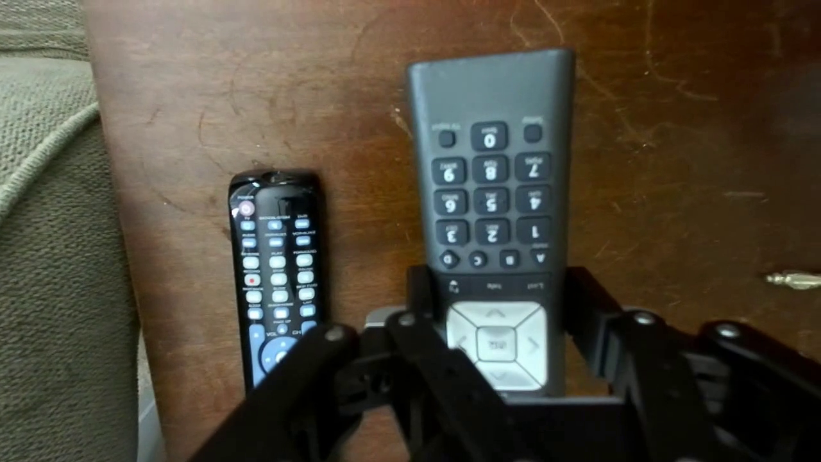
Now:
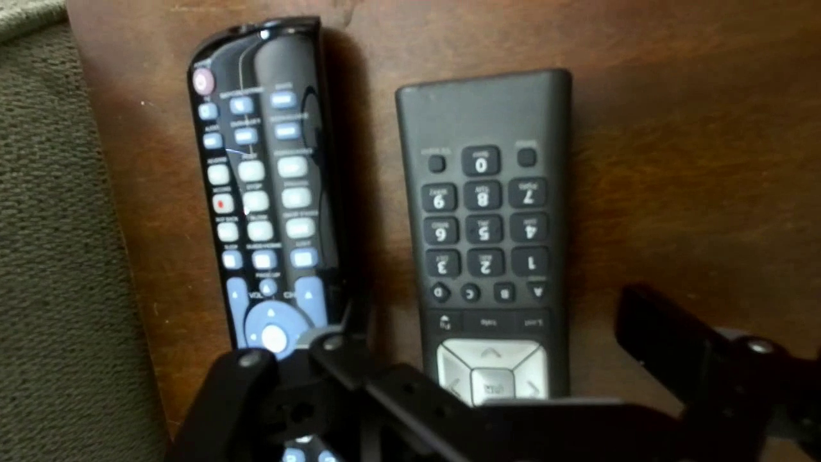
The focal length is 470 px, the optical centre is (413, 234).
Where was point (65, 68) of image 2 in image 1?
[91, 170]
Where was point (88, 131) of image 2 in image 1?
[109, 217]
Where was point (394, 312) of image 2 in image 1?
hidden
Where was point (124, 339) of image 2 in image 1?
[132, 376]
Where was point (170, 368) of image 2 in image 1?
[170, 394]
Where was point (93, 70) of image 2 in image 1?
[123, 176]
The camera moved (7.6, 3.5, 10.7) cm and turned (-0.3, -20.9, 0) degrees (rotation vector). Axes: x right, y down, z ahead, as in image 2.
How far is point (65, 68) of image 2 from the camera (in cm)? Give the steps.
Match in image 1: (91, 170)
Lens distortion: small
Without the rotation = (91, 170) rotated by (0.3, 20.9, 0) degrees = (300, 177)
Disparity in x = 300 - 65 = 235 px
Pixels from centre = 300 - 413 = -113 px
Depth = (focal length * move right - pixels from centre * move ahead) / disparity = (470 * 7.6 - (-113) * 10.7) / 235 = (3572 - (-1209.1)) / 235 = 4781.1 / 235 = 20.3 cm
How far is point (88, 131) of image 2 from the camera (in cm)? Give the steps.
Match in image 1: (109, 217)
Lens distortion: small
Without the rotation = (109, 217) rotated by (0.3, 20.9, 0) degrees = (313, 217)
Disparity in x = 313 - 88 = 225 px
Pixels from centre = 313 - 413 = -100 px
Depth = (focal length * move right - pixels from centre * move ahead) / disparity = (470 * 7.6 - (-100) * 10.7) / 225 = (3572 - (-1070)) / 225 = 4642 / 225 = 20.6 cm
